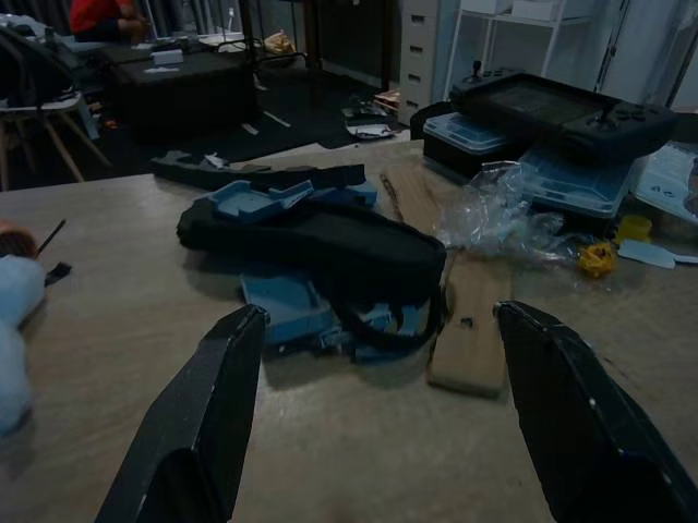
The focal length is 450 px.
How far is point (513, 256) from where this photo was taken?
1.073 feet

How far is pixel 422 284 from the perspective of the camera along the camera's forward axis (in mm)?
285

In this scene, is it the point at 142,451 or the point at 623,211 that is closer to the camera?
the point at 142,451

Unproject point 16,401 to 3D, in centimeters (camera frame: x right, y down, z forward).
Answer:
(-17.5, 7.3, 23.0)

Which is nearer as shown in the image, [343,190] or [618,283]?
[618,283]

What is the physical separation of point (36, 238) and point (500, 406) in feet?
1.297

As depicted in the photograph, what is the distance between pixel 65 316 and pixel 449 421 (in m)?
0.261

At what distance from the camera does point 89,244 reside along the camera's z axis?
37.6 centimetres

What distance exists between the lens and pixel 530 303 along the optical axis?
303 mm

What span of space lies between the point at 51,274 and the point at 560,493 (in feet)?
1.232

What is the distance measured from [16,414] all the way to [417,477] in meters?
0.205

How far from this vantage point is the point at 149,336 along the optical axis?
28.6cm

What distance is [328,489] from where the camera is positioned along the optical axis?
0.203 meters

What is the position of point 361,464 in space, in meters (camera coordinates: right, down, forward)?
(0.004, 0.098, 0.213)

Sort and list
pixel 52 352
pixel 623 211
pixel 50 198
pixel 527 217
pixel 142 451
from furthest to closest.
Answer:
1. pixel 50 198
2. pixel 623 211
3. pixel 527 217
4. pixel 52 352
5. pixel 142 451

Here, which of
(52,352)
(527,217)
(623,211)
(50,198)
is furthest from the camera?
(50,198)

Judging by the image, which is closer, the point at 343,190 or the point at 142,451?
the point at 142,451

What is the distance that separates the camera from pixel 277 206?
0.330m

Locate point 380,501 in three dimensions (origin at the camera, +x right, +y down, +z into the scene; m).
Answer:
(0.012, 0.108, 0.198)

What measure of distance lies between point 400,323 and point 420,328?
0.51 inches

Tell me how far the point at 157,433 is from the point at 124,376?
0.224m

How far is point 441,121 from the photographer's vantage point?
0.467m

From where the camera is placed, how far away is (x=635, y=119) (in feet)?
1.142
